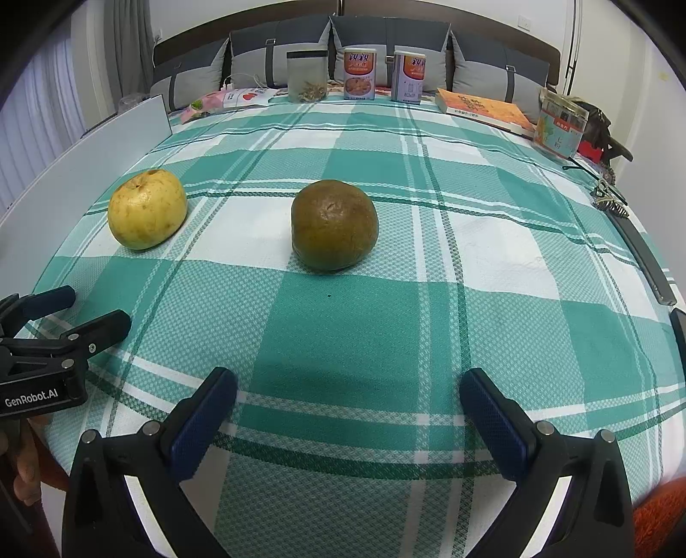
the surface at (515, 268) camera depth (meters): 0.149
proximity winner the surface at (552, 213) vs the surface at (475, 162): surface at (552, 213)
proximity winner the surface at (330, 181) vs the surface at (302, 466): surface at (302, 466)
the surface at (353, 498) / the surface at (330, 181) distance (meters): 0.143
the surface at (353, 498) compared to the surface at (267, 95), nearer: surface at (353, 498)
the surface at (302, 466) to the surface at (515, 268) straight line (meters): 0.166
